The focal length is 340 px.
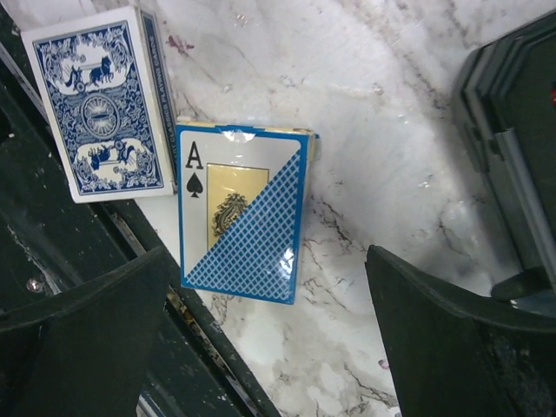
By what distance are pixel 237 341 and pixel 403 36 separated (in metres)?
0.20

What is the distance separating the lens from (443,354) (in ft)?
0.26

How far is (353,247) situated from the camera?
0.19 meters

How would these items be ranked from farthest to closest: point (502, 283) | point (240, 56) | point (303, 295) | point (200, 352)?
point (200, 352) → point (303, 295) → point (240, 56) → point (502, 283)

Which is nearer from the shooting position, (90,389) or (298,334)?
(90,389)

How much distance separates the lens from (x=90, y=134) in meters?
0.18

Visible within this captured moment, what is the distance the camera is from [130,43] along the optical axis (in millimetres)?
159

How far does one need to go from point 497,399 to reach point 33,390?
9.0 centimetres

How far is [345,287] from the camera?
19.5 cm

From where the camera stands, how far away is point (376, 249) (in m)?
0.14

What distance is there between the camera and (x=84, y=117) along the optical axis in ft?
0.57

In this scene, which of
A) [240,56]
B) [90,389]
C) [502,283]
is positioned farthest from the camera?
[240,56]

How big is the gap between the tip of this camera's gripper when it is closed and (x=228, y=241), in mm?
35

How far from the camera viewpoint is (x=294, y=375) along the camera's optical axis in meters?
0.22

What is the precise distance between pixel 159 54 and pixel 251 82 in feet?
0.16

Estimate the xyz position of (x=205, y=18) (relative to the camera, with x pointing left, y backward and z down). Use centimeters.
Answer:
(3.7, -16.6, -9.5)

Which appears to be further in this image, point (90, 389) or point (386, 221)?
point (386, 221)

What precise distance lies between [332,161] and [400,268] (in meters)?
0.08

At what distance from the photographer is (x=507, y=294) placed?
133 mm

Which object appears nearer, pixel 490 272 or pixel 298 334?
pixel 490 272

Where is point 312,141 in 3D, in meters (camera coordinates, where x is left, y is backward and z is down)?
(-0.015, -0.163, -0.033)

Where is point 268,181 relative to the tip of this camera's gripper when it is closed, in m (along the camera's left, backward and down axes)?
(0.000, -0.013, -0.034)

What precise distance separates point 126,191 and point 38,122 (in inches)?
3.38

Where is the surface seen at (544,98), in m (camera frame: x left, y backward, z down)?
(-0.082, -0.105, -0.035)

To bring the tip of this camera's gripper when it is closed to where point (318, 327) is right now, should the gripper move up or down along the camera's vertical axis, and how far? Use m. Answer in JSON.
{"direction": "down", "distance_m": 0.052}

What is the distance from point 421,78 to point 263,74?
0.245ft

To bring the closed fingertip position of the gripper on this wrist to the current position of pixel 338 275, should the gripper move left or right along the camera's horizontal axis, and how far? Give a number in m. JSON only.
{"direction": "right", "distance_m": 0.039}
